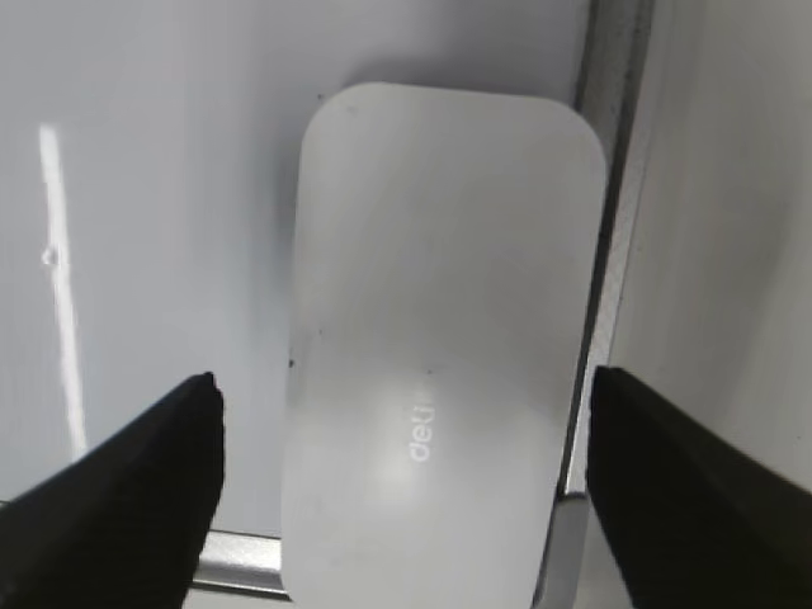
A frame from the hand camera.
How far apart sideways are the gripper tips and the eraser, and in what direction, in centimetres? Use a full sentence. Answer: I need to move sideways to line up with the eraser, and the move is 0.8 cm to the right.
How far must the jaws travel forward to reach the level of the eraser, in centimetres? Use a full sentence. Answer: Ignoring sideways offset, the eraser is ahead of the fingertips along the gripper's pointing direction by 1.8 cm.
